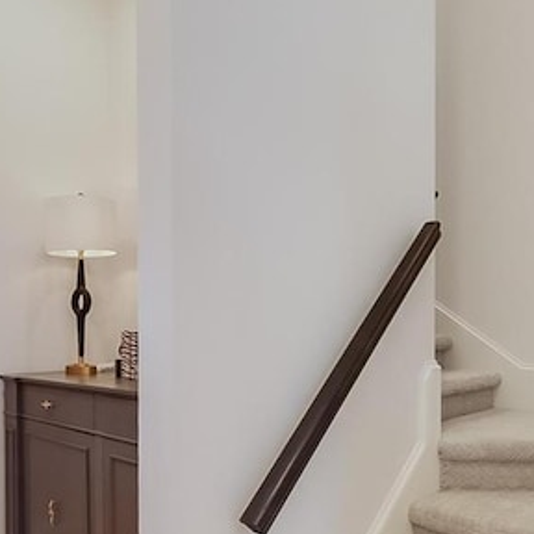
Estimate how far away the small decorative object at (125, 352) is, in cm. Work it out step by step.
Edge pixels: (127, 330), (127, 379)
Actual span ≈ 21.0 cm
Span in pixels = 379 - 330 = 49 px
Focal length ≈ 570 px
Depth = focal length × actual span / span in pixels = 570 × 21.0 / 49 = 244.3 cm
